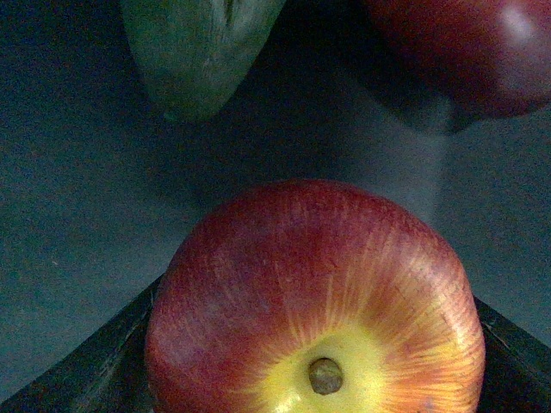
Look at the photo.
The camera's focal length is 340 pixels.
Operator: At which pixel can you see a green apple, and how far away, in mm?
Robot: I can't tell, because I don't see any green apple.
